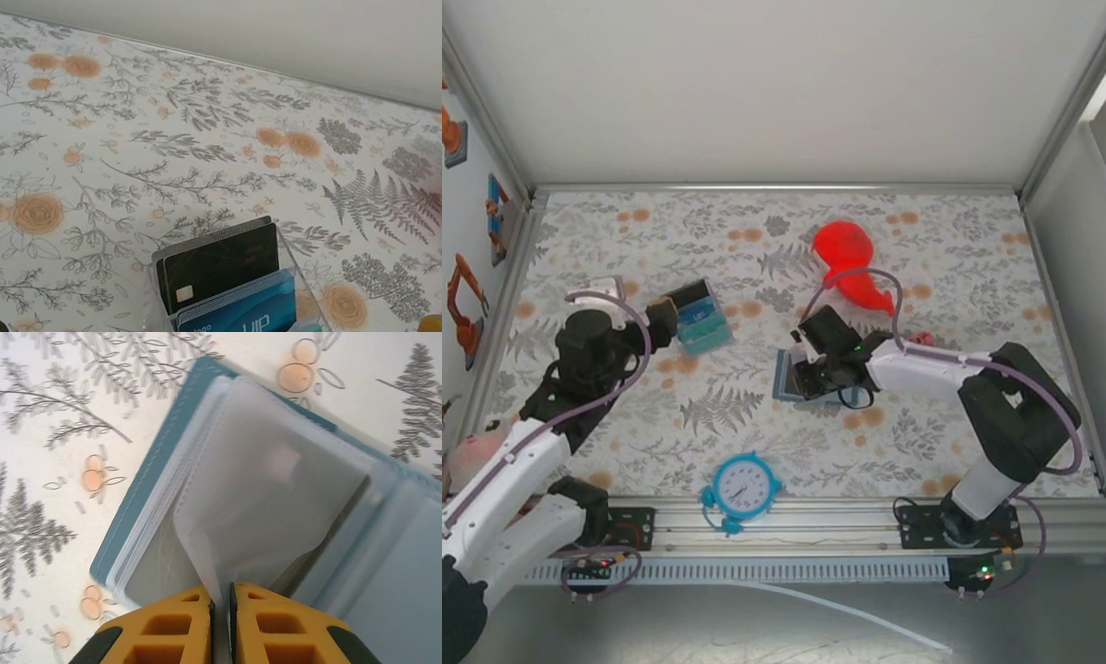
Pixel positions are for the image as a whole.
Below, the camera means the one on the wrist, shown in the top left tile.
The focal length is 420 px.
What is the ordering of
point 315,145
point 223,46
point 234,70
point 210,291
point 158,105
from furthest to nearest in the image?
point 223,46
point 234,70
point 315,145
point 158,105
point 210,291

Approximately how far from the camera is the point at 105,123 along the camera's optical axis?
16.21 inches

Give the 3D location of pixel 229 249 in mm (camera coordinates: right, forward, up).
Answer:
(6, 269, -54)

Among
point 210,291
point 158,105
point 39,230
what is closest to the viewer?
point 210,291

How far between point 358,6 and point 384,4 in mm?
34

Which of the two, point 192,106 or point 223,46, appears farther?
point 223,46

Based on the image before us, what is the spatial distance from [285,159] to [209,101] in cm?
11.1

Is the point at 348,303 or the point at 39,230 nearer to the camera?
the point at 39,230

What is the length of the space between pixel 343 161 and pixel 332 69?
21.3 centimetres

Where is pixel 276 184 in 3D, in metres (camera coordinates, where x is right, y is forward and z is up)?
(0.056, 0.423, -0.019)

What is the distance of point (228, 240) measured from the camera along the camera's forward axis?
0.883 ft

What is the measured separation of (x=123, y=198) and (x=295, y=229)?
16.1 cm

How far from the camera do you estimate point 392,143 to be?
1.760 ft

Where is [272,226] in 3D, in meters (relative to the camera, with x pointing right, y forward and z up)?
(0.036, 0.288, -0.042)

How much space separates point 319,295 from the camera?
34.8 centimetres

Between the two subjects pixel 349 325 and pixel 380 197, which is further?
pixel 380 197

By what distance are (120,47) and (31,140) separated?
0.19m

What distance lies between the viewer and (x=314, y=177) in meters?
0.45

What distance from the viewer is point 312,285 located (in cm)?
35.2

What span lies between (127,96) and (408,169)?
0.34m

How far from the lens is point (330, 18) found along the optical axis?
581 mm

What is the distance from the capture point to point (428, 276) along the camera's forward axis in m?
0.40

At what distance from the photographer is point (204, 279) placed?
26.0 cm
